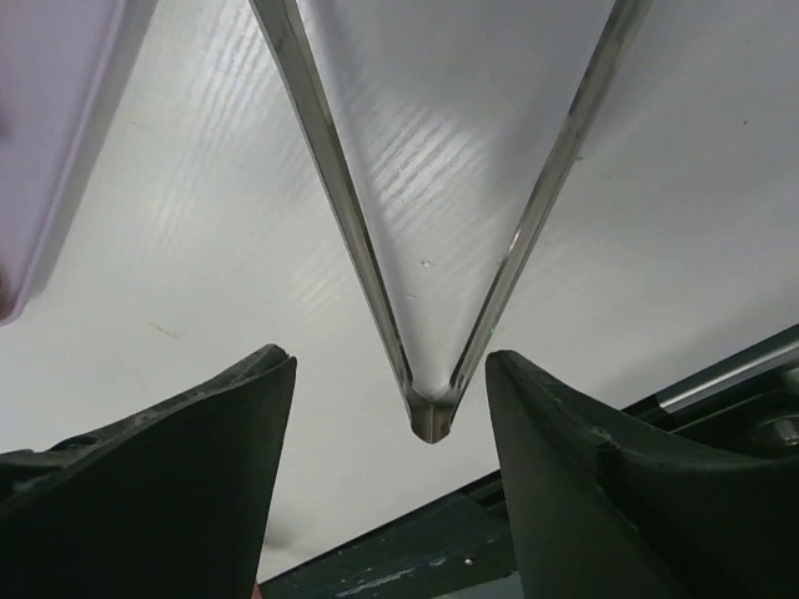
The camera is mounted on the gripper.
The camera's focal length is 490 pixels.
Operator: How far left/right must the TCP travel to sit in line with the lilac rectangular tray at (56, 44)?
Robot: 9.8cm left
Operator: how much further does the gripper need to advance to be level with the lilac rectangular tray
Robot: 6.7cm
